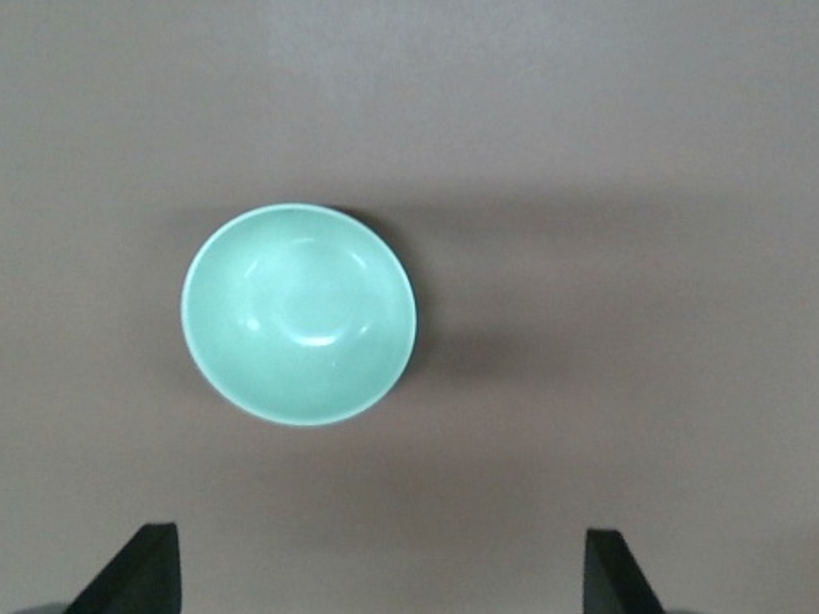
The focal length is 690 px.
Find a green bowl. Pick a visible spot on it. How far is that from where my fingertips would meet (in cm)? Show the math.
Where the fingertips would meet: at (388, 543), depth ≈ 16.4 cm
Green bowl: at (296, 307), depth ≈ 44.2 cm
Forward = object depth − fingertip depth = 44.2 − 16.4 = 27.8 cm
Right of the fingertips ≈ -7.7 cm
Down from the fingertips ≈ -5.1 cm
Straight-line distance = √(forward² + right² + down²) = √(27.8² + (-7.7)² + (-5.1)²) = 29.3 cm
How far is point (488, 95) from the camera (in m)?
0.408
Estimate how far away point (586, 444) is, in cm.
47.3
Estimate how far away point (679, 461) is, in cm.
47.5
